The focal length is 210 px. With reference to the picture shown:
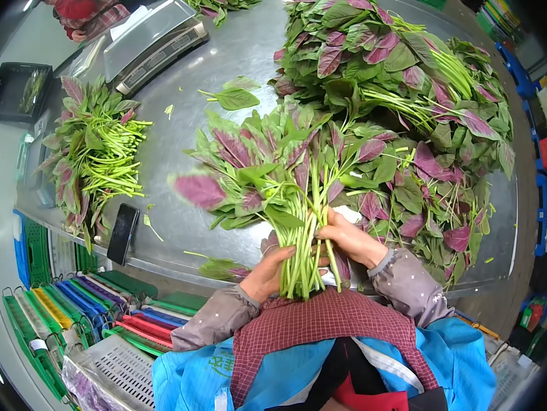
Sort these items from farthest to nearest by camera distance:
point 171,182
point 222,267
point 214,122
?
point 222,267 → point 214,122 → point 171,182

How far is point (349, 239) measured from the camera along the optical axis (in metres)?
0.308

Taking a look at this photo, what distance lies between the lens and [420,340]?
0.190 meters

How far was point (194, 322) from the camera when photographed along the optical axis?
28.9cm

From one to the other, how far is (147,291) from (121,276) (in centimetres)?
31.8

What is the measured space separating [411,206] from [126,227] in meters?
0.686

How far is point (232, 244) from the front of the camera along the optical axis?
457mm

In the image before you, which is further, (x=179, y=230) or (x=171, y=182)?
(x=179, y=230)

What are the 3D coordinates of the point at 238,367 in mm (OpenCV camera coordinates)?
(-37, 182, 183)

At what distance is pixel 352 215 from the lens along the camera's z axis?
43.1cm

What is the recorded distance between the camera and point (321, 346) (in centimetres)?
18.8

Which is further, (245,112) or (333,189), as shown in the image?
(245,112)

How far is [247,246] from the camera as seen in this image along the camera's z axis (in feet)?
1.483

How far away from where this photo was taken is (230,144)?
348 millimetres

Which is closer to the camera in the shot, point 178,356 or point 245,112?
point 178,356

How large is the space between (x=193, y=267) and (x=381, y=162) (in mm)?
482

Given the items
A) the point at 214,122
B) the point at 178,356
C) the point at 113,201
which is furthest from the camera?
the point at 113,201

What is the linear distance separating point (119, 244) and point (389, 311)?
0.621m

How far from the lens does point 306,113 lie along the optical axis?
0.404 m

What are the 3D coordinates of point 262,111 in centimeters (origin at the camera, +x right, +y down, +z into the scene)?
(-2.3, -22.2, 45.9)

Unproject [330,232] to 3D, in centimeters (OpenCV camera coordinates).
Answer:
(8.9, 4.2, 31.7)

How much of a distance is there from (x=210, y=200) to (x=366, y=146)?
0.311m

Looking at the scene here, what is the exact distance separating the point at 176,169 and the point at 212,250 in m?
0.217
